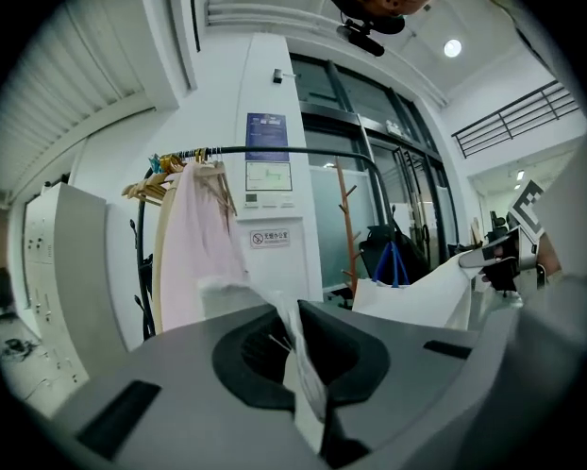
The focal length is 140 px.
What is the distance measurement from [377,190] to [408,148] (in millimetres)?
1463

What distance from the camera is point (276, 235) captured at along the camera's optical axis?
0.917 meters

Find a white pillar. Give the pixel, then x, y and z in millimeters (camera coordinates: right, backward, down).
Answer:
(273, 209), at (-128, -886, -158)

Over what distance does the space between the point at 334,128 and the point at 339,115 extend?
0.603ft

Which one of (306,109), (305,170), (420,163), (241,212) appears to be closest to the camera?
(241,212)

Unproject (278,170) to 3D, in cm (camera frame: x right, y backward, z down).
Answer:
(-10.0, -91.3, -43.7)

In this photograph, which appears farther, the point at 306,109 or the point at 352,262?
the point at 306,109

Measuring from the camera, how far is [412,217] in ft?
5.747

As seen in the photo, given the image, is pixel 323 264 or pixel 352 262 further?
pixel 323 264

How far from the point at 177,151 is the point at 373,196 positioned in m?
1.972

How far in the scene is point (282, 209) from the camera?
0.901 metres

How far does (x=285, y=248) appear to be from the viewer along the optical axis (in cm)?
92.7

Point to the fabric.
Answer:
(300, 371)

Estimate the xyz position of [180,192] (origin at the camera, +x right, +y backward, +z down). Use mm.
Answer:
(-219, -230, -82)

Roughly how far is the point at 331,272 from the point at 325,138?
1.599 m

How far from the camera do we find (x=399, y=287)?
50.5cm

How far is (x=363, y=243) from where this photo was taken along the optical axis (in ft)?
4.213

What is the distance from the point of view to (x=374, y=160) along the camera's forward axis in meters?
1.550

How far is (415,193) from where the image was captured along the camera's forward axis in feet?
5.832
